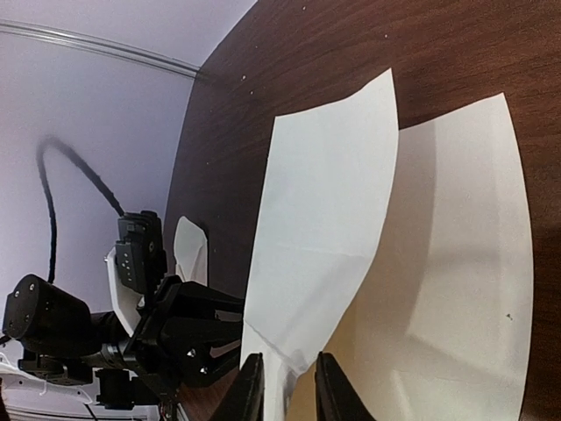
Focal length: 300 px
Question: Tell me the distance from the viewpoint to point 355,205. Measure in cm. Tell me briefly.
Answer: Roughly 17.5 cm.

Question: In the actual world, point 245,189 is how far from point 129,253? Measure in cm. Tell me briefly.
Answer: Approximately 16.2 cm.

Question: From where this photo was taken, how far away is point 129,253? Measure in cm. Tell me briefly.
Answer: Roughly 16.9 cm.

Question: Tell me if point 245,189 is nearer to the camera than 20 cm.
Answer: No.

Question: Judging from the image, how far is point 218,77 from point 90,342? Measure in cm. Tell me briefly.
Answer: 46.7 cm or so.

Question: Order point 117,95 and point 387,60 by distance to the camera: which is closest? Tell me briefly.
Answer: Should be point 387,60.

